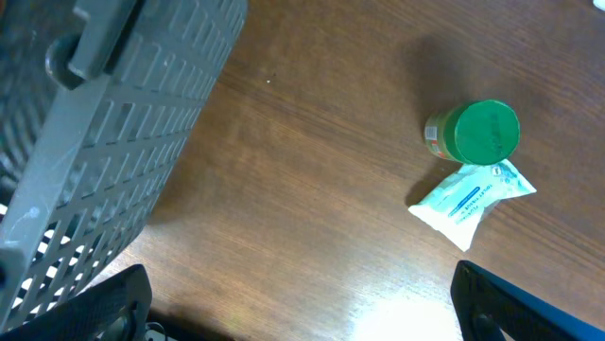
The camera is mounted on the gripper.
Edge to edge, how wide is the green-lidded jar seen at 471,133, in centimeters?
6 centimeters
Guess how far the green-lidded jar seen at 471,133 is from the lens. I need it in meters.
0.30 meters
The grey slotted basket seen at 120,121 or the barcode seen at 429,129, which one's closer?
The grey slotted basket
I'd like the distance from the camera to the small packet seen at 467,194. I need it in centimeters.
36 centimeters
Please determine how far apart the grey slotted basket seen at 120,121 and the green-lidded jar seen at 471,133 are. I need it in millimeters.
302 millimeters
